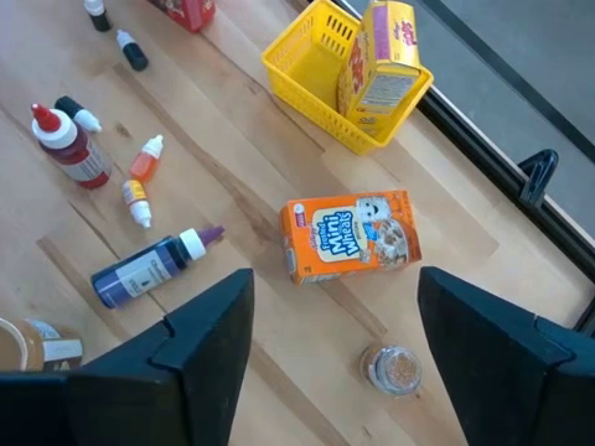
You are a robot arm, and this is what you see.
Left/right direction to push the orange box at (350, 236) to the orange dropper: left.
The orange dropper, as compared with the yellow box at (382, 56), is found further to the left in the image.
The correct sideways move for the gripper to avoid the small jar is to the left.
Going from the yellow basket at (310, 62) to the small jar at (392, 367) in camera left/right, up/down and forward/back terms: 67 mm to the right, 305 mm down and 133 mm back.
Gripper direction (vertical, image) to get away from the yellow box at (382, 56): down.
